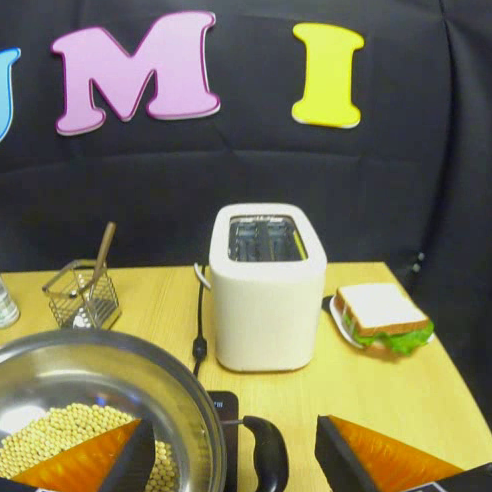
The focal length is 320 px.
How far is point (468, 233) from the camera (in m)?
0.63
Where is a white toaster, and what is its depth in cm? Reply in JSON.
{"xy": [267, 260], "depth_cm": 31.7}
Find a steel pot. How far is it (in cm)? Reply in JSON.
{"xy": [58, 368], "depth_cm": 25.3}
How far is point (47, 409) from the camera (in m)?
0.24
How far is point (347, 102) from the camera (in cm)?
56.4
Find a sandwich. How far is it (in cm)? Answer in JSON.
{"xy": [387, 323], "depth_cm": 36.0}
